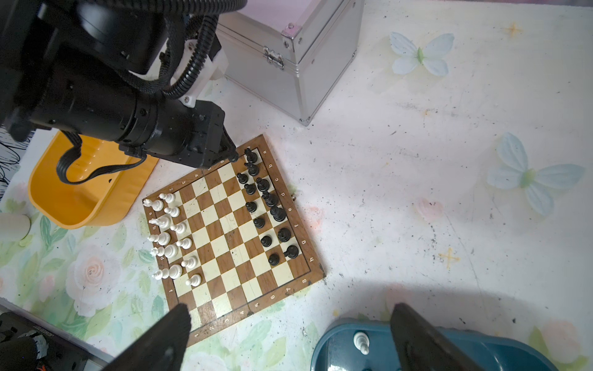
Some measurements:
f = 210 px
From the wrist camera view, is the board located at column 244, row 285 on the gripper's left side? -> yep
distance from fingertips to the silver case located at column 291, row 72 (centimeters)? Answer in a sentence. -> The distance separating the silver case located at column 291, row 72 from the fingertips is 25.4 cm.
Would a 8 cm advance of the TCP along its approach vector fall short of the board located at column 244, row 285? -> yep
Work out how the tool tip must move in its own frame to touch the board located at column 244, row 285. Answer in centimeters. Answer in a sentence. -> The gripper should go 6.6 cm to the left, 16.2 cm down and 15.9 cm forward.
